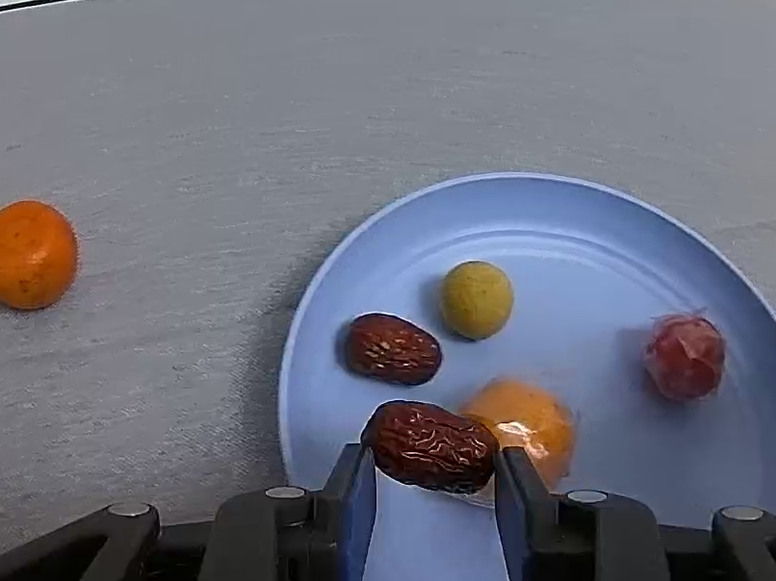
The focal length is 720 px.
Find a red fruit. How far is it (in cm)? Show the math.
Position in the image: (687, 352)
Endpoints: (685, 315), (685, 400)
Apparent size = 400 - 315 = 85 px
True size: about 3.2 cm
Depth = focal length * true size / apparent size = 720 * 3.2 / 85 = 27.1 cm
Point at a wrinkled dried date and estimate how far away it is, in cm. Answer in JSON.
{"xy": [430, 447], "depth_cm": 15.6}
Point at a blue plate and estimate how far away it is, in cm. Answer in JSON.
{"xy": [596, 265], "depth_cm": 28.9}
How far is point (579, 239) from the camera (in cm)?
29.0
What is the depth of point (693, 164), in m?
0.352
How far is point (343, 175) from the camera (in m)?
0.295
